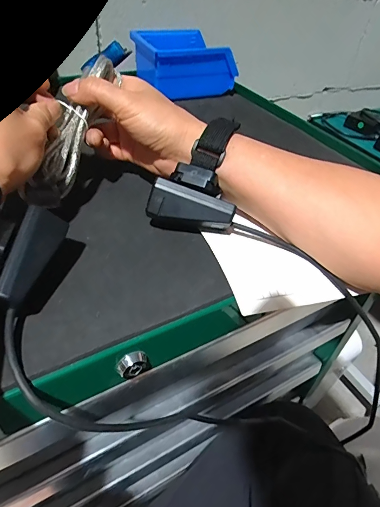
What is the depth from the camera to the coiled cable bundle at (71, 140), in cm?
31.3
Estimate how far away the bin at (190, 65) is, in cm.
56.1
